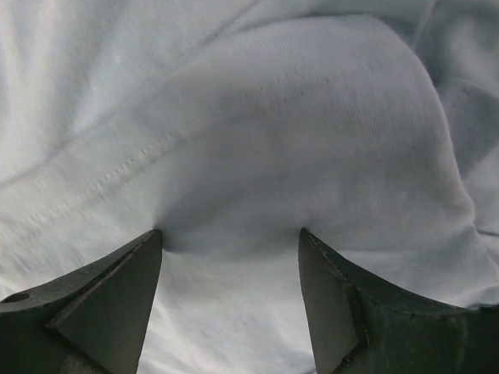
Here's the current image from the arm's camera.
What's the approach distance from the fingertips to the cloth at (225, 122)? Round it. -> 2 cm.
